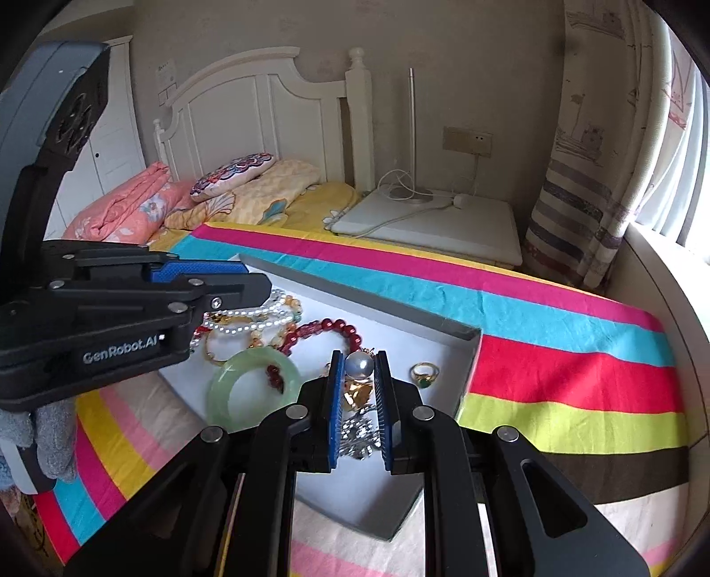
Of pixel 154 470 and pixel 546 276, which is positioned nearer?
pixel 154 470

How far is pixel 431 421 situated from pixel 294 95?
47.74 inches

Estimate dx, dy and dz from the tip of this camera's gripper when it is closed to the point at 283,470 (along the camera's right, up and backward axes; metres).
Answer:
(-0.020, -0.009, 0.072)

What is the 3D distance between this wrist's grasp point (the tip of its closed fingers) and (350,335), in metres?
0.114

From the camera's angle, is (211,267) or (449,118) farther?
(449,118)

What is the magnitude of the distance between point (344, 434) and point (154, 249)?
1071mm

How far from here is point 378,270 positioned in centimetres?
33.1

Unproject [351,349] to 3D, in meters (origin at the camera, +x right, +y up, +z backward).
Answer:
(-0.004, -0.048, -0.231)

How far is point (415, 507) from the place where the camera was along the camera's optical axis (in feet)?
0.366

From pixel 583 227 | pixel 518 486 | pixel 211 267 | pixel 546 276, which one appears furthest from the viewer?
pixel 546 276

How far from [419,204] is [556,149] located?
0.480 metres

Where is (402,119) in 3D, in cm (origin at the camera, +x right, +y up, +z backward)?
(17.0, 64.2, -85.5)

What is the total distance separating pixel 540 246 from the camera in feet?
1.976

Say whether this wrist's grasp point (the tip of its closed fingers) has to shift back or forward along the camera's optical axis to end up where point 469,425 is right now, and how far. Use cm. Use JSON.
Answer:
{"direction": "forward", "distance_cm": 4.7}

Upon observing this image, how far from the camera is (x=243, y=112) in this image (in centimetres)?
101.6

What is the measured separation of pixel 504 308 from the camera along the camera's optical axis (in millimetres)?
266

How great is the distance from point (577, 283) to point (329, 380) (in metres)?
0.588

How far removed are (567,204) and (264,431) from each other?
74.8 centimetres

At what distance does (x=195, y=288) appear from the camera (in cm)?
9.4

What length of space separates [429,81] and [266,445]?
106.0 cm

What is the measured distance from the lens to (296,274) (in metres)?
0.291

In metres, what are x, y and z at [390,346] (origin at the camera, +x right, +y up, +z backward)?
(0.030, -0.047, -0.239)

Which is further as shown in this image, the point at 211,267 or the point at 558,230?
the point at 558,230

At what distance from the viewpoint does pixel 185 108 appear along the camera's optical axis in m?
1.087

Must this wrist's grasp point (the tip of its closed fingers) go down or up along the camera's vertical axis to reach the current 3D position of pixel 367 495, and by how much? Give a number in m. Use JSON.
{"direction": "down", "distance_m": 0.095}

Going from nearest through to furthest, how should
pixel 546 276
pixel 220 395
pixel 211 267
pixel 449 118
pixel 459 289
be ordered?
pixel 211 267
pixel 220 395
pixel 459 289
pixel 546 276
pixel 449 118

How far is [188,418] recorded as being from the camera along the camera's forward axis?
187 mm
